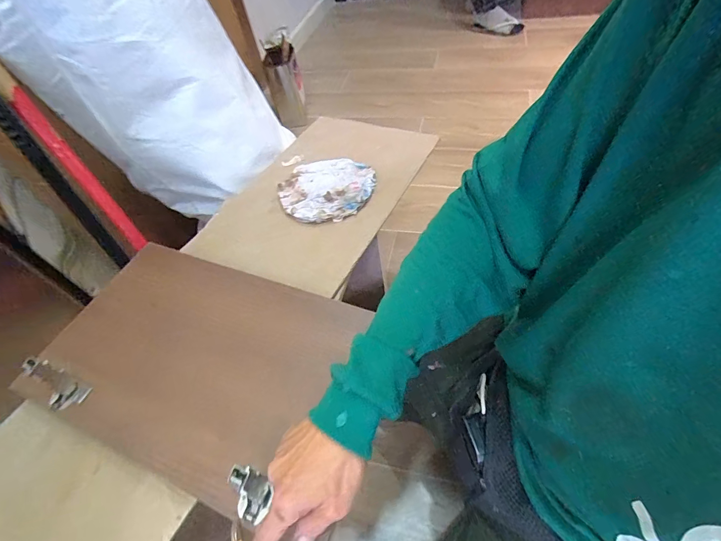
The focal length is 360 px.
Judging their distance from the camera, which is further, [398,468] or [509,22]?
[509,22]

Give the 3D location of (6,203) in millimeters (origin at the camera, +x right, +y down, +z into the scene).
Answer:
(-717, -136, 734)

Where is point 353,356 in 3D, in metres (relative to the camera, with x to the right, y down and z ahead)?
(-0.007, 0.082, 0.344)

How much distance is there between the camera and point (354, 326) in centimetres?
48.2

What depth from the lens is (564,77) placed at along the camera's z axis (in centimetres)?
27.0

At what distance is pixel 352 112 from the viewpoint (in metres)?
1.591

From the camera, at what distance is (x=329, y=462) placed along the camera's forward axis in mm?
300

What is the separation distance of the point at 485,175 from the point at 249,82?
718 millimetres

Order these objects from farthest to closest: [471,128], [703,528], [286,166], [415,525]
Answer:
[471,128]
[286,166]
[415,525]
[703,528]

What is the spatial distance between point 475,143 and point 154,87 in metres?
1.144

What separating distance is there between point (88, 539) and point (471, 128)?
151.8cm

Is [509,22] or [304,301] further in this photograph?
[509,22]

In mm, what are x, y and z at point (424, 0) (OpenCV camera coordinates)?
(375, -1573, 2107)

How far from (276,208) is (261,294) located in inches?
8.05

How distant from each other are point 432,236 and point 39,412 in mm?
536

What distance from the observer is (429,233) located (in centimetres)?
35.5

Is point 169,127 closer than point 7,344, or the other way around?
point 169,127

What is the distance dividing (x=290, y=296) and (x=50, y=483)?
0.346 m

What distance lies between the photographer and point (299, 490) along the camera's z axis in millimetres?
294

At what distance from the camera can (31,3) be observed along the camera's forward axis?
19.52 inches

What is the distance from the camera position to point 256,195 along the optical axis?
67.4 cm

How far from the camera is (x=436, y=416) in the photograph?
54.0 cm

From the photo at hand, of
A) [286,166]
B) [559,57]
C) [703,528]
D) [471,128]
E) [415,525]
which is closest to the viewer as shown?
[703,528]
